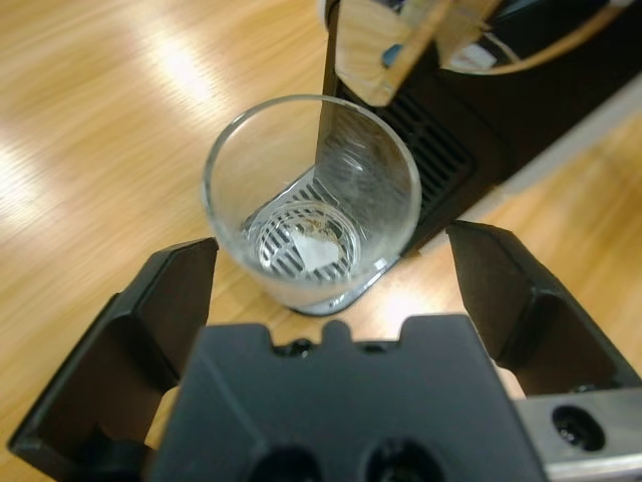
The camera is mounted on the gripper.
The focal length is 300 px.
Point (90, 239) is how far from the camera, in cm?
19.0 centimeters, roughly.
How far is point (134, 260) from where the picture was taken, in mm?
Looks like 189 millimeters.
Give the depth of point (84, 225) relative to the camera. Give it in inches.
It's 7.5 inches away.
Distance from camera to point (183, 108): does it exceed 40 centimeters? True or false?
false
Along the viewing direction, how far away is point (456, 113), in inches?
Its depth is about 3.7 inches.
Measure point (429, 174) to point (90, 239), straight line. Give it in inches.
Roughly 8.1 inches in a straight line.
